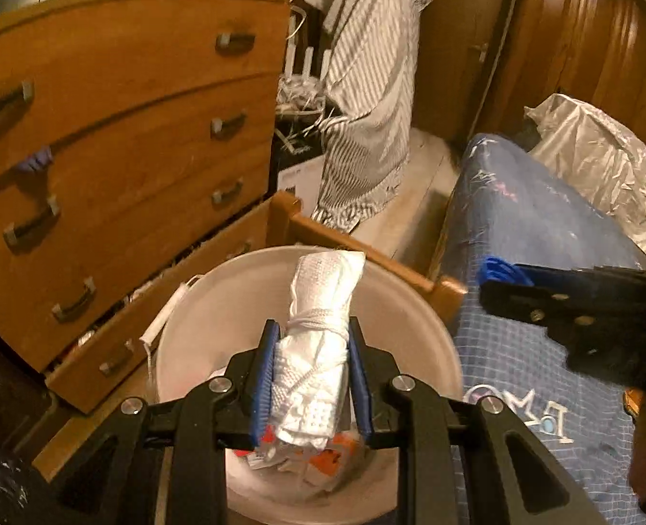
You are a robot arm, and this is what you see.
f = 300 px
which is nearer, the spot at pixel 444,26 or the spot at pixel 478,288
spot at pixel 478,288
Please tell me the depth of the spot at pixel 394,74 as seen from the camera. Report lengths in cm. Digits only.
107
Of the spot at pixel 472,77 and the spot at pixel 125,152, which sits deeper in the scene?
spot at pixel 472,77
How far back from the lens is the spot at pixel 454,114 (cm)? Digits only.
206
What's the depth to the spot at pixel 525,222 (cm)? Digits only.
49
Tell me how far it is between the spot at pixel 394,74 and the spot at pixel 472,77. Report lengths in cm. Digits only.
132
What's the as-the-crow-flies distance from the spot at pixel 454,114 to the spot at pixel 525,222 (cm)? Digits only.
206
